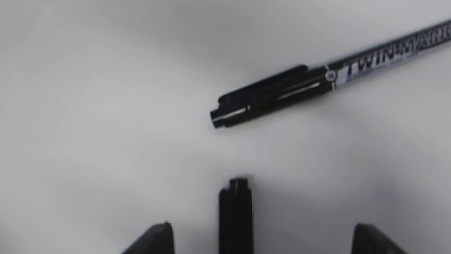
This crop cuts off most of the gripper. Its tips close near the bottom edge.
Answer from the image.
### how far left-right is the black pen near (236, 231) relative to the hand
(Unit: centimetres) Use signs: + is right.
-0.9

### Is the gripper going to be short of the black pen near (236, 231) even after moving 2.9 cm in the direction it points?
yep

